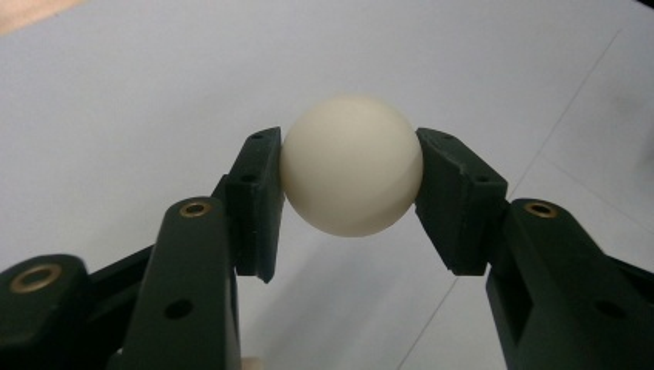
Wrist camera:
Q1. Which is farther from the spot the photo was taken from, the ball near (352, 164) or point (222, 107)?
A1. point (222, 107)

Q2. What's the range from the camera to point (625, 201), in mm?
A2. 215 mm

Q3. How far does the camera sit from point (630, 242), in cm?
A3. 20.1 cm

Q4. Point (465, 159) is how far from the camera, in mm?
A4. 91 mm

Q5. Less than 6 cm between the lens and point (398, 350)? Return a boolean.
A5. false

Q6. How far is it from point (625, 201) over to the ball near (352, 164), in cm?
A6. 22.3 cm

